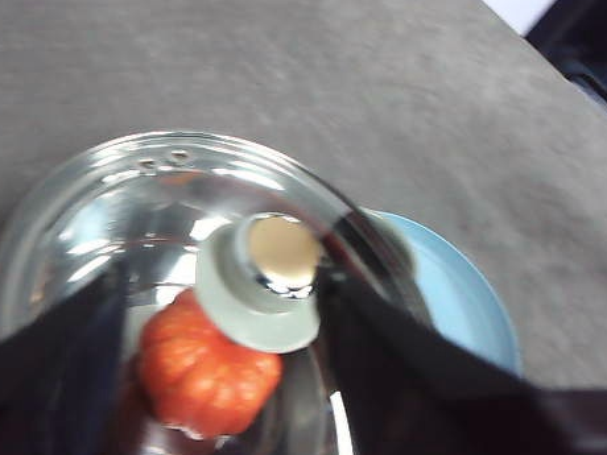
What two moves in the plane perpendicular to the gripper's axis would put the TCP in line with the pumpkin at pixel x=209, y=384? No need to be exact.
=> Go 1 cm to the left and 14 cm down.
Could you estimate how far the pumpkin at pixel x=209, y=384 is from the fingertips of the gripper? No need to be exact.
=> It's 19 cm.
